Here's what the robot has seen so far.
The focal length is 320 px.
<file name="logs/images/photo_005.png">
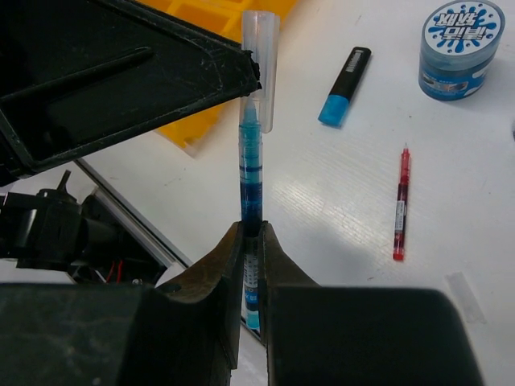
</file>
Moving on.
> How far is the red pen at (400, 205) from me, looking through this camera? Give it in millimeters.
312 mm
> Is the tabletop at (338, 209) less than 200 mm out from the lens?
No
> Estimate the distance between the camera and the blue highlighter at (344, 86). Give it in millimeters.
369 mm
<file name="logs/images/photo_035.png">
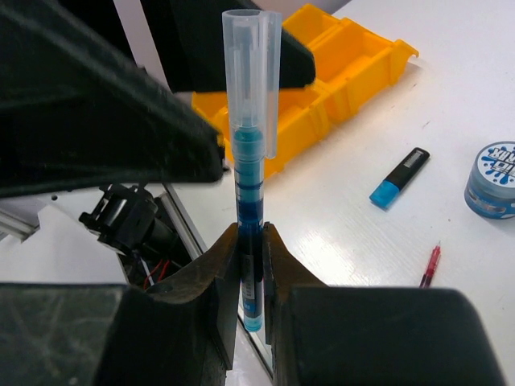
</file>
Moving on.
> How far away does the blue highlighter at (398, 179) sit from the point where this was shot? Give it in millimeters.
428 mm
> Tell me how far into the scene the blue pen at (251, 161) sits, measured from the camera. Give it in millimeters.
97 mm
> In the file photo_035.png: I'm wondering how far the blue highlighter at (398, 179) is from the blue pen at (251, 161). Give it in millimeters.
381 mm
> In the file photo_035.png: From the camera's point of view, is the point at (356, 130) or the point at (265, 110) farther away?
The point at (356, 130)
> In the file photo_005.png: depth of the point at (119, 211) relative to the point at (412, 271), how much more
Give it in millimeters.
165 mm
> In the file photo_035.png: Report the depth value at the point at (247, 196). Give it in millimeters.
106 mm
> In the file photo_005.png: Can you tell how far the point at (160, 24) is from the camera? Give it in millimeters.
101 mm
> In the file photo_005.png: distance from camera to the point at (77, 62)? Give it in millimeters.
103 mm
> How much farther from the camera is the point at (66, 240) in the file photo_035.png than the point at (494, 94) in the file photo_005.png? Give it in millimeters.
293 mm
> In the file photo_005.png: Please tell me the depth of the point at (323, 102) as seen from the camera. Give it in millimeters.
390 mm
